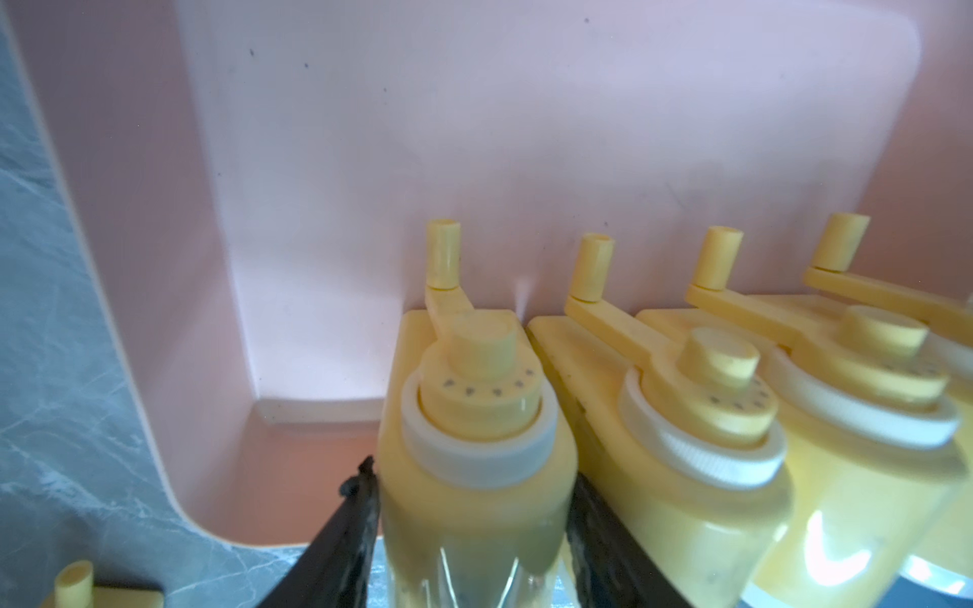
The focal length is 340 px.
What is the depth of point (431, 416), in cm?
7.1
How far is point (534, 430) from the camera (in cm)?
7.0
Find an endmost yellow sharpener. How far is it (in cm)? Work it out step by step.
Pixel: (670, 408)
Edges: (588, 477), (753, 346)
Span in pixels = √((753 − 588)² + (477 − 346)²) = 211 px
Actual span ≈ 4.8 cm
Distance from the camera = focal length × actual span ÷ span in pixels = 340 × 4.8 ÷ 211 = 7.7 cm
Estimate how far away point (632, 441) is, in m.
0.08
